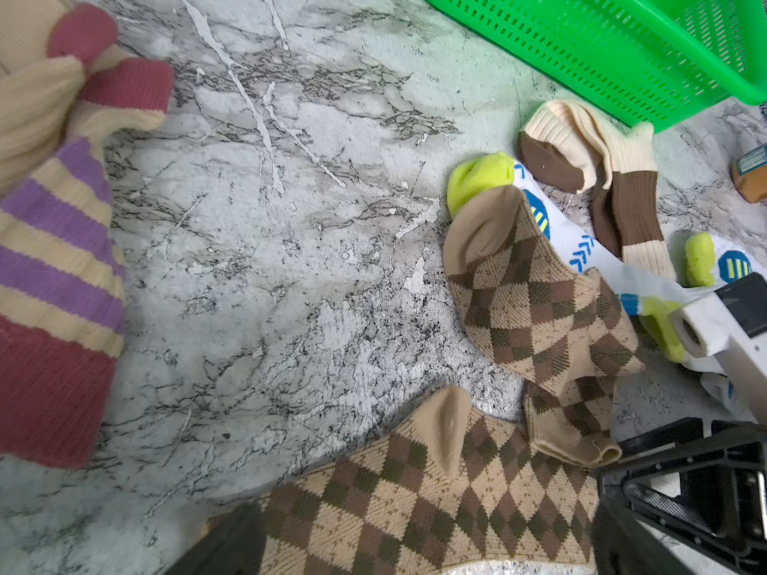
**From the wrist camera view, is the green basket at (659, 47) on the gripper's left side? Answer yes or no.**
no

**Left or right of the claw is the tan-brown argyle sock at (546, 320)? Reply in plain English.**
Horizontally, the tan-brown argyle sock at (546, 320) is offset from the gripper to the right.

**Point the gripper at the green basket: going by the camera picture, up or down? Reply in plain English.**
To be aimed dead at the green basket, I should move in my camera view up.

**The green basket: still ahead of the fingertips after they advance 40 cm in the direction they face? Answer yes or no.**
no

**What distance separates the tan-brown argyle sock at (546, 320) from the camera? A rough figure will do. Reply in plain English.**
The picture puts the tan-brown argyle sock at (546, 320) at a depth of 21 cm.

